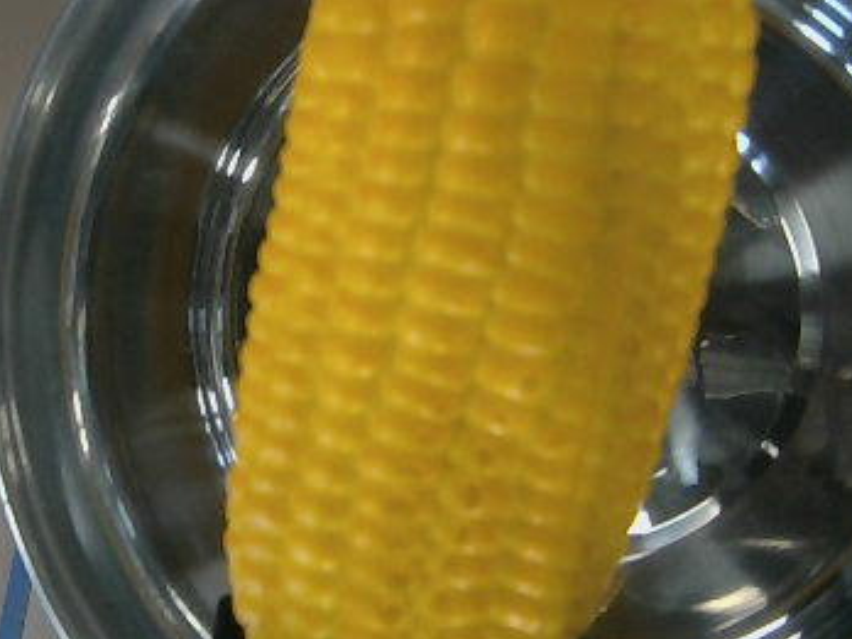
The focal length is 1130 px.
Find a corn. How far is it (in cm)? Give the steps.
Location: (530, 57)
Endpoints: (250, 303), (674, 394)
Span in the image = √((674 - 250)² + (394 - 303)²) = 434 px
Real span ≈ 4.8 cm
Distance from the camera = focal length · real span / span in the image = 1130 · 4.8 / 434 = 12.5 cm
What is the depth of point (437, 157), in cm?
12.0
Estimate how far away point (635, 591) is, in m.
0.321
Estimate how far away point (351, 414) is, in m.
0.121
